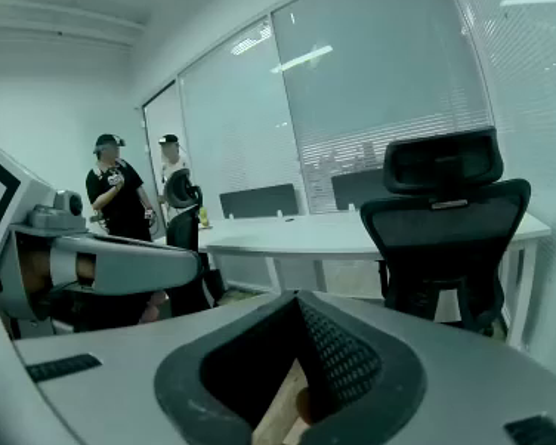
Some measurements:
<question>How far does the camera sit from pixel 132,11?</question>
<answer>~1.99 metres</answer>
<question>Which has the larger depth value, pixel 318,124 or pixel 243,102?</question>
<answer>pixel 243,102</answer>
<question>what is distance of pixel 263,135 to the camera</question>
<answer>~1.66 metres</answer>
<question>depth from camera for pixel 314,170</question>
<answer>~1.52 metres</answer>
<question>Given pixel 442,235 and pixel 151,176, return the one closer to the camera.</question>
<answer>pixel 442,235</answer>
